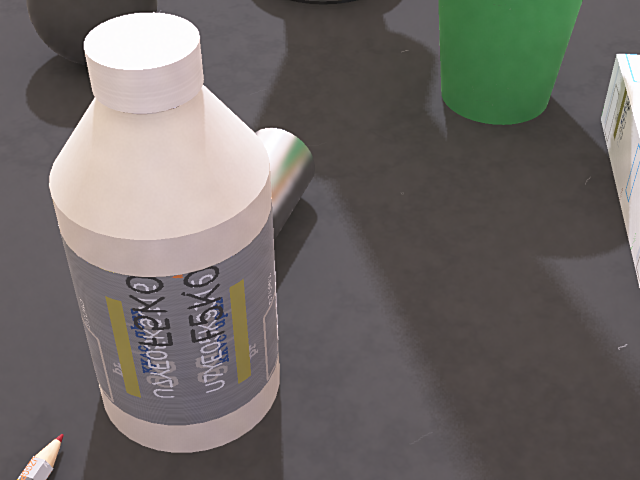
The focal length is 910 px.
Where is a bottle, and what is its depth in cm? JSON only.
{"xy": [169, 241], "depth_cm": 24.4}
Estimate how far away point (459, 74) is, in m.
0.441
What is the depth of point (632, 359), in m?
0.337
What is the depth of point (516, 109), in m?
0.444
